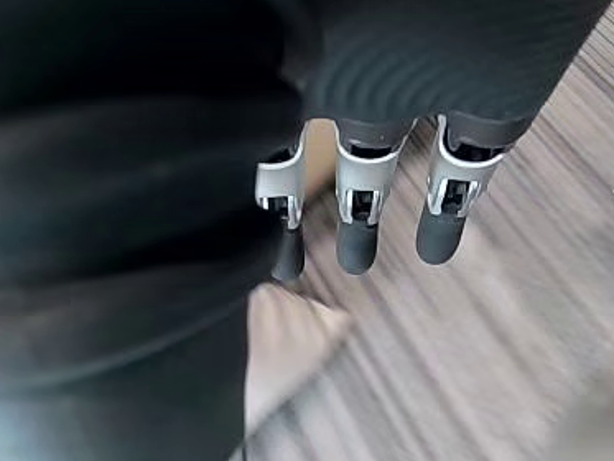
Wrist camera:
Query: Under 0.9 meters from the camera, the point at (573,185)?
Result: Yes.
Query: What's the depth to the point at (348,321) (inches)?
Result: 26.7
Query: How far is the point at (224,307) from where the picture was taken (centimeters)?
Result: 6.2
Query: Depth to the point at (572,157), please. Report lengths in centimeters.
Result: 58.2
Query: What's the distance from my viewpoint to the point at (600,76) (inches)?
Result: 23.3
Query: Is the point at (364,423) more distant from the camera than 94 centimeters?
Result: No.
